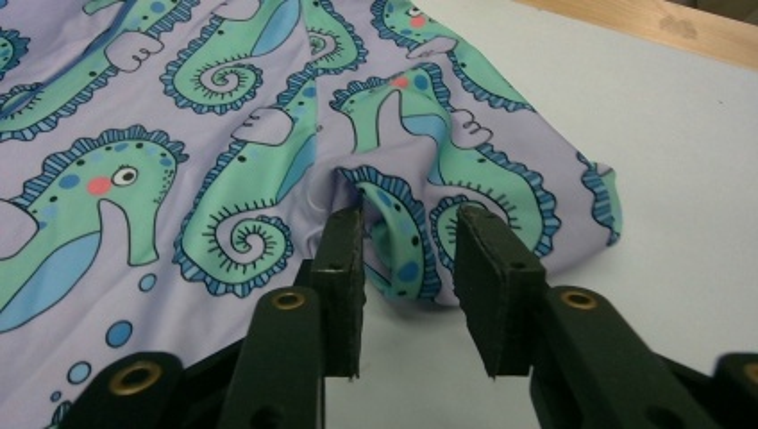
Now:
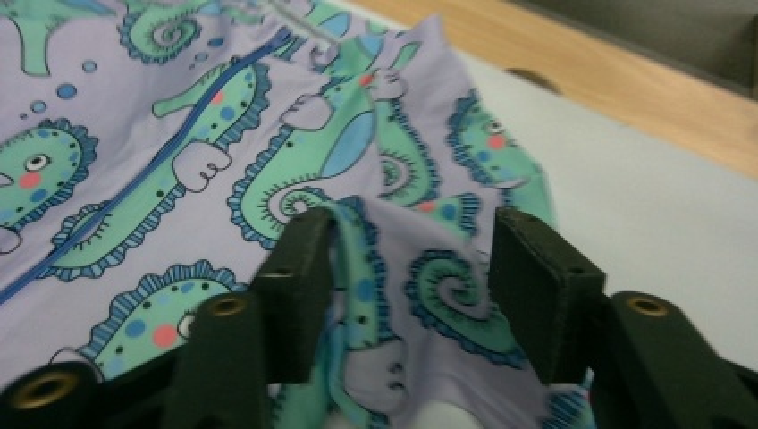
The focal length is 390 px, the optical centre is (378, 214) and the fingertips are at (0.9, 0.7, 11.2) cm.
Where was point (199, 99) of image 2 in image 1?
out of view
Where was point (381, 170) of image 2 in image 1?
[309, 44]
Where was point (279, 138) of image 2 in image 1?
[210, 27]
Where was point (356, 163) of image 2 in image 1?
[285, 41]
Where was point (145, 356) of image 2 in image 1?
[80, 204]
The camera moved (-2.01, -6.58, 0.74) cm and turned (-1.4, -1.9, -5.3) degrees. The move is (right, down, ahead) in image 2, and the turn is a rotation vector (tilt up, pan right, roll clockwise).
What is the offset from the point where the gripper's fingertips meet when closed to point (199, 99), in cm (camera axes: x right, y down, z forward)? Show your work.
Match in image 1: out of view, so can't triangulate
Depth by eye ~ 18.2 cm
Right of the camera = (x - centre x) * depth / focal length = (199 - 378) * 18.2 / 390 = -8.4 cm
Down from the camera = (y - centre y) * depth / focal length = (99 - 214) * 18.2 / 390 = -5.4 cm
Offset = (right, down, depth) - fingertips = (-8.4, -5.4, 18.2) - (0.9, 0.7, 11.2) = (-9.3, -6.1, 7.0) cm
If I closed now, would that point be between the fingertips? no
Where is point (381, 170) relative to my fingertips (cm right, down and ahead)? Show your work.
Match in image 1: (309, 44)
Lens distortion: small
With the camera's turn undone = (309, 44) rotated by (1.4, 1.9, 5.3) degrees = (338, 28)
Parallax in y = 28 - 170 = -142 px
Pixels from centre = 28 - 214 = -186 px
Depth = (focal length * move down - pixels from centre * move ahead) / parallax = (390 * (-6.58) - (-186) * 0.74) / (-142) = (-2566.2 - (-137.64)) / (-142) = -2428.56 / (-142) = 17.1 cm
Right of the camera = (x - centre x) * depth / focal length = (381 - 378) * 17.1 / 390 = 0.1 cm
Down from the camera = (y - centre y) * depth / focal length = (170 - 214) * 17.1 / 390 = -1.9 cm
Offset = (right, down, depth) - fingertips = (0.1, -1.9, 17.1) - (0.9, 0.7, 11.2) = (-0.8, -2.6, 5.9) cm
If I closed now, would that point be between the fingertips? no
